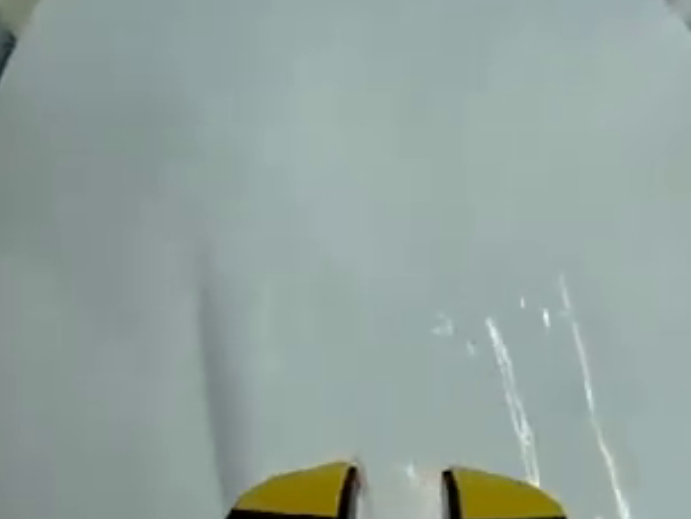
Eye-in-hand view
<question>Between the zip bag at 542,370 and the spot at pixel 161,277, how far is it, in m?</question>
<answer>Approximately 0.193 metres.</answer>
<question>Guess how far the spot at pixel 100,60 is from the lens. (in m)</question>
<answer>Approximately 0.223 metres.</answer>
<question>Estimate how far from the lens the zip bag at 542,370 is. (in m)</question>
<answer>Approximately 0.235 metres.</answer>
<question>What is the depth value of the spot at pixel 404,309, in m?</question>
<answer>Approximately 0.223 metres.</answer>
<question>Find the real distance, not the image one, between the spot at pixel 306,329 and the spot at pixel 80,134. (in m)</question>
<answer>Approximately 0.143 metres.</answer>
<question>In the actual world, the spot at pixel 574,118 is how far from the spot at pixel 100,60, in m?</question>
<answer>Approximately 0.361 metres.</answer>
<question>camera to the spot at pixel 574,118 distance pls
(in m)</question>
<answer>Approximately 0.365 metres.</answer>
